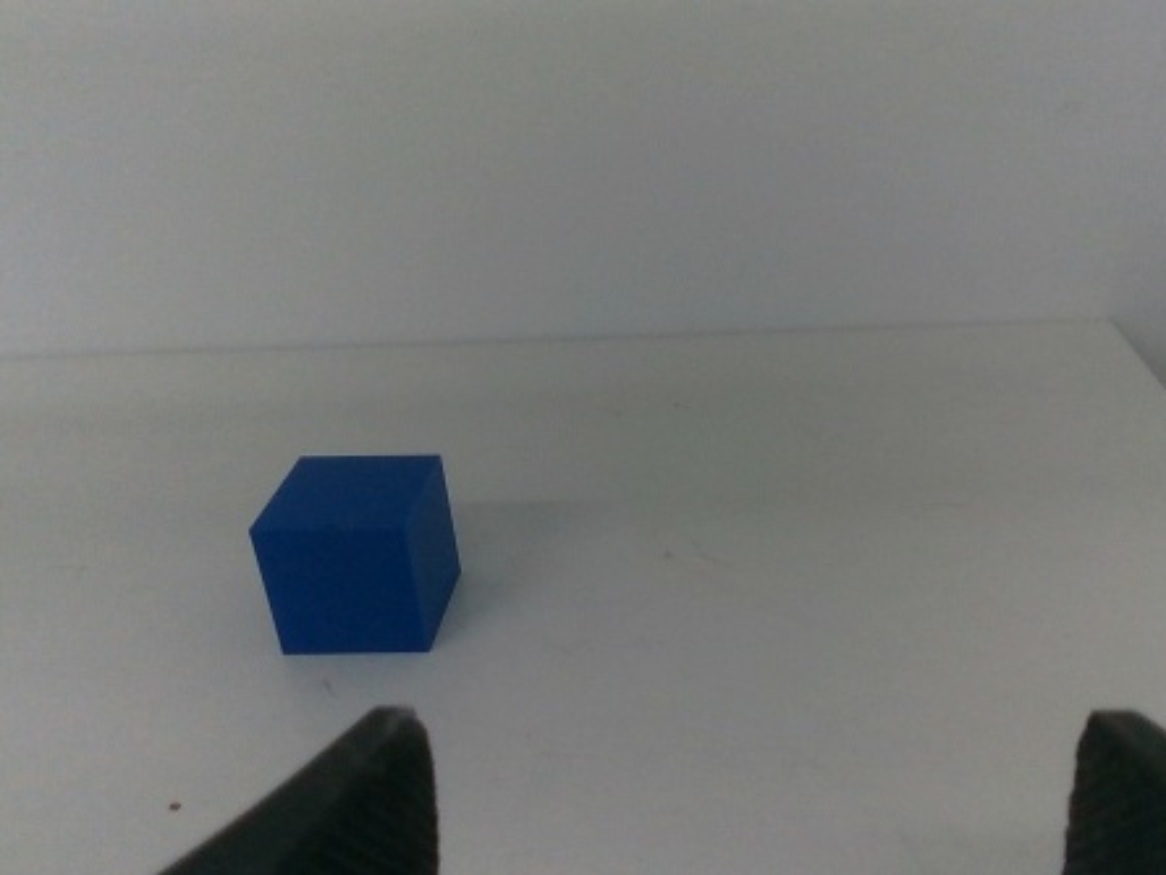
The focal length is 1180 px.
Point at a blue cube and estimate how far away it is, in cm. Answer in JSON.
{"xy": [357, 554], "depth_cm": 39.1}
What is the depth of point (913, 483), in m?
0.50
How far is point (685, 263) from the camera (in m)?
0.63
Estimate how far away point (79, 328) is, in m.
0.66
